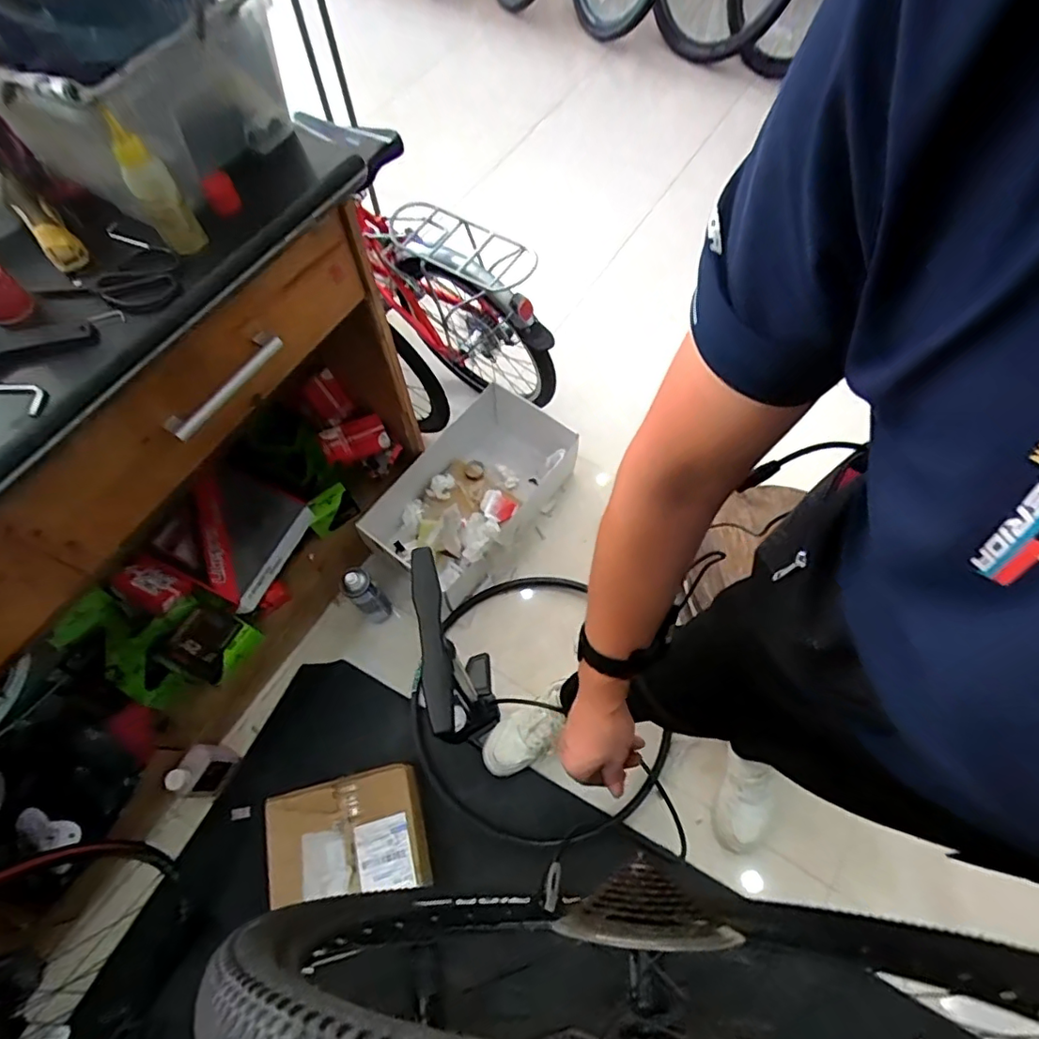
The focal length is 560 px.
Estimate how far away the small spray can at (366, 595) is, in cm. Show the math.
Edge pixels: (346, 571), (385, 620)
Physical size ≈ 13.5 cm
Size in the image = √((385 - 346)² + (620 - 571)²) = 63 px
Depth = focal length × physical size / size in the image = 560 × 13.5 / 63 = 120.0 cm
